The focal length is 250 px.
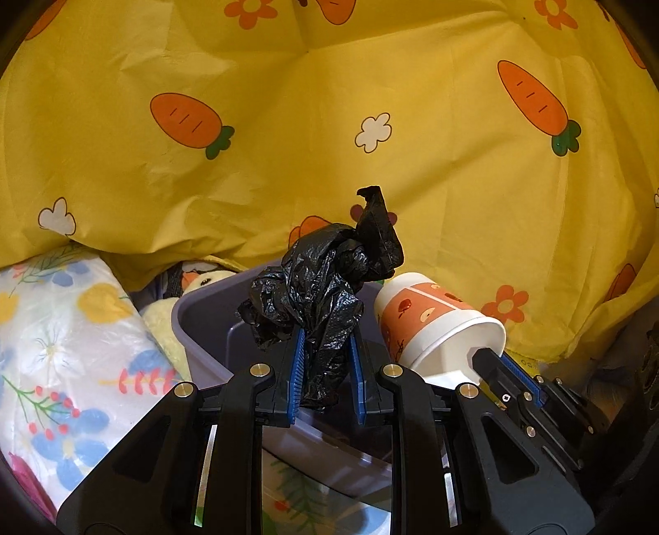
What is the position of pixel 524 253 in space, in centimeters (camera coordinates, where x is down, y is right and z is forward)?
(-1.3, 30.2, 29.5)

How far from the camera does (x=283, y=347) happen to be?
0.293 ft

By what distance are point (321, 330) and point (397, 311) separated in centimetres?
6.5

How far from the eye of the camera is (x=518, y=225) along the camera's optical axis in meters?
0.290

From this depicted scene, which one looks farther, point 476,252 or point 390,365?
point 476,252

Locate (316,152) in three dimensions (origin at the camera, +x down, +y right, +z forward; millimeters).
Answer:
(-189, -17, 400)

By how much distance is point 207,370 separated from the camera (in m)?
0.152

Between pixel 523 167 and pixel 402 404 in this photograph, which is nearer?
pixel 402 404

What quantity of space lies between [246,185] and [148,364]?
0.366 m

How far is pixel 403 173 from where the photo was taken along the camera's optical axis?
0.342 meters

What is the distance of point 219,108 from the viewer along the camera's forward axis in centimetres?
33.1

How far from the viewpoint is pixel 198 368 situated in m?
0.163

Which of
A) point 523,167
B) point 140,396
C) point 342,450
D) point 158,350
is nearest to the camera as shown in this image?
point 342,450

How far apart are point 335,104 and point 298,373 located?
41.5cm

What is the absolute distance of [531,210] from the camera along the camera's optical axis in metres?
0.271

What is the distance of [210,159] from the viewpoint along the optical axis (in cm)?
38.2

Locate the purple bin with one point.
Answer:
(205,326)

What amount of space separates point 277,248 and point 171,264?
0.222 metres
